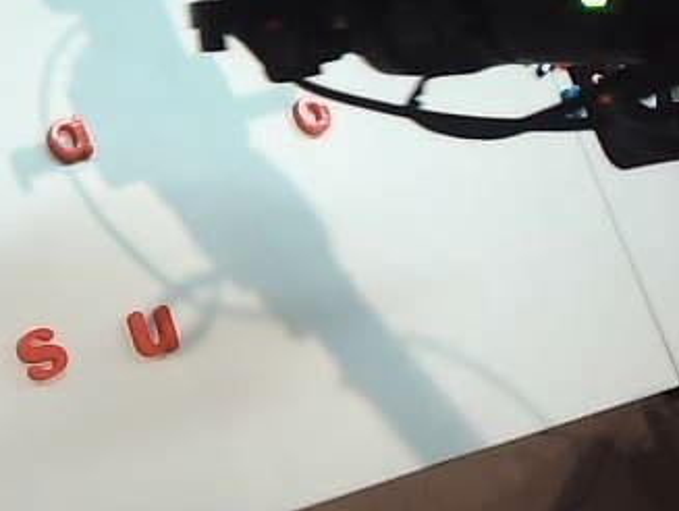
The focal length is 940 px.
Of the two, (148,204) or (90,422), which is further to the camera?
(148,204)

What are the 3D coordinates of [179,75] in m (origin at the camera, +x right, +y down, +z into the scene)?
(-0.091, -0.103, 0.530)

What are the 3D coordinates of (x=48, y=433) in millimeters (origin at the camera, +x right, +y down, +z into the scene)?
(-131, 81, 419)

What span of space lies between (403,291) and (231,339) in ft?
0.407

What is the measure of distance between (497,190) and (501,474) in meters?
1.041

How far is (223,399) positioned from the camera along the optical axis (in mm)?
475

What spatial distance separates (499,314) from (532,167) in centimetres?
12.6

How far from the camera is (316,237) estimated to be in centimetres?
54.6

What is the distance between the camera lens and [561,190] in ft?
2.243

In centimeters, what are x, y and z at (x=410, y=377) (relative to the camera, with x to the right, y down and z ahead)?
(4.0, 6.9, 54.8)

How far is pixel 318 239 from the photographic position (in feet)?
1.792

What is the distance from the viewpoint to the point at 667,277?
712 mm

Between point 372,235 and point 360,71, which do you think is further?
point 360,71

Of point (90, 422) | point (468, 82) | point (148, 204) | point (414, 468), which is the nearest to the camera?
point (90, 422)

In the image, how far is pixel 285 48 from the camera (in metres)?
0.334

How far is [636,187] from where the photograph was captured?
72.9 centimetres

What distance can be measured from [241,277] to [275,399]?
0.067 metres

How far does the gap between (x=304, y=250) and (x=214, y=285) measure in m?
0.065

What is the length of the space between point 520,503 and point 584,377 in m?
1.027

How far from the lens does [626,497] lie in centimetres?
172.9

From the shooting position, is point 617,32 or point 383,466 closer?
point 617,32

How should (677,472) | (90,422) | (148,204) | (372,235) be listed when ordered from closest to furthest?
(90,422) → (148,204) → (372,235) → (677,472)

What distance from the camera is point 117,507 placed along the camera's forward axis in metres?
0.426
